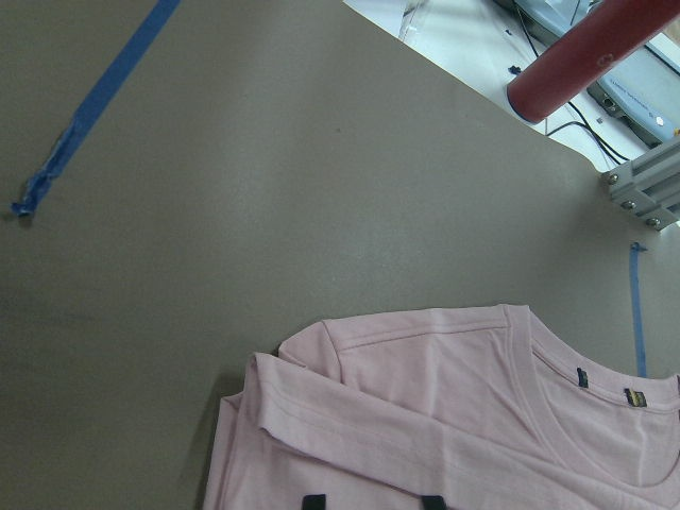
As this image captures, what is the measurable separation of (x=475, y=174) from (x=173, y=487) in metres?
0.279

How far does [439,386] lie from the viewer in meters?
0.272

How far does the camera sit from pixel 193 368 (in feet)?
0.712

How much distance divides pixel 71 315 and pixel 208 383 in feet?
0.207

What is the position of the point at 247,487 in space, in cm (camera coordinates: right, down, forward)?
(-3.9, 9.6, 20.7)

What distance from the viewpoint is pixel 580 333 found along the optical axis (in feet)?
1.143

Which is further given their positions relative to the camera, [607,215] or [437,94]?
[607,215]

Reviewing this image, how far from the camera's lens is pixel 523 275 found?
1.126 ft

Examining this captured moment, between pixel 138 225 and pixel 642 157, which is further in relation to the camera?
pixel 642 157

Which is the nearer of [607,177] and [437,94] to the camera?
[437,94]

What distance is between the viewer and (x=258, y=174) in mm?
272

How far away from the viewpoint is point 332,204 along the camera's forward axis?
28.8 centimetres

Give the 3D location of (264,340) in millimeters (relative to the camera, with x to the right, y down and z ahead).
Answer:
(-37, 40, 238)

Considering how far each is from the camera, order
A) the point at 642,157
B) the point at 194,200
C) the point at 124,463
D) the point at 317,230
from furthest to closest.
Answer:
1. the point at 642,157
2. the point at 317,230
3. the point at 194,200
4. the point at 124,463

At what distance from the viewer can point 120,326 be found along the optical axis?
0.209m

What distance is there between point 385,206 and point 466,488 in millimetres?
164

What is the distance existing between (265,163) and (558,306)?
0.740 feet

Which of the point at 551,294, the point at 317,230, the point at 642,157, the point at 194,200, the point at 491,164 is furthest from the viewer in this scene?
the point at 642,157

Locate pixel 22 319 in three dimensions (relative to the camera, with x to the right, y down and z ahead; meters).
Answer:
(-0.125, 0.024, 0.193)

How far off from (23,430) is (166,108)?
0.165 meters

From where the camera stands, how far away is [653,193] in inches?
16.22

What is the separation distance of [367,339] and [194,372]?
0.091 m

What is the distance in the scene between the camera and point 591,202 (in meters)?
0.418
